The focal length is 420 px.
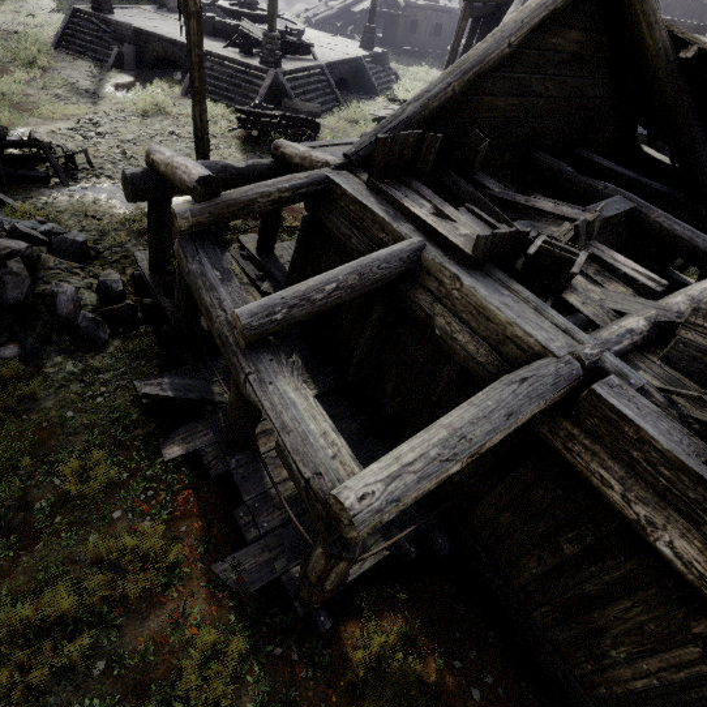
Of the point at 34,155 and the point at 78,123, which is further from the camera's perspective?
the point at 78,123

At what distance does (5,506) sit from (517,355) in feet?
20.1

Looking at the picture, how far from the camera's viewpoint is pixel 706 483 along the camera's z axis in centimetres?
326

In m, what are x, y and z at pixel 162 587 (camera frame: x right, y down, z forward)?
(-2.16, 2.63, 4.69)

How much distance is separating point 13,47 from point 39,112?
7.05 meters

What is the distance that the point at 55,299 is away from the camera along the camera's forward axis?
7.16 m

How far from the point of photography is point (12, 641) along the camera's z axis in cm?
395

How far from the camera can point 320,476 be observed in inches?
143

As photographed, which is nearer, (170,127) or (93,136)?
(93,136)

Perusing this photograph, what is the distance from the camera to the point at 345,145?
8492 mm

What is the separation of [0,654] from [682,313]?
7.73m

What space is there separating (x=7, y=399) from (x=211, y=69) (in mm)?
17839

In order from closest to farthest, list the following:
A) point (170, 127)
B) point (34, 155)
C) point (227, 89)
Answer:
point (34, 155), point (170, 127), point (227, 89)

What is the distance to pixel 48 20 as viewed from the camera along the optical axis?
22633mm

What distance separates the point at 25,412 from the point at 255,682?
4832 millimetres

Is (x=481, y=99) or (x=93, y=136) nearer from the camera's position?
(x=481, y=99)

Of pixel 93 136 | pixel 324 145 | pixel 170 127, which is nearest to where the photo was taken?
pixel 324 145

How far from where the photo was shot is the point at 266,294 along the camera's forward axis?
877cm

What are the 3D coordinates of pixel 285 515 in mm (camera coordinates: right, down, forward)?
(-923, 2159, 5592)

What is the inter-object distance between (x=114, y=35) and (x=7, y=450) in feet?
75.1

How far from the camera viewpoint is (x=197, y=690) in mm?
4184

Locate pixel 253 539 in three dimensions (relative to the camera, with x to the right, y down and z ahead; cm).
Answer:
(-129, 237, 536)

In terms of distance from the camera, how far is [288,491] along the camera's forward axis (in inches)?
229
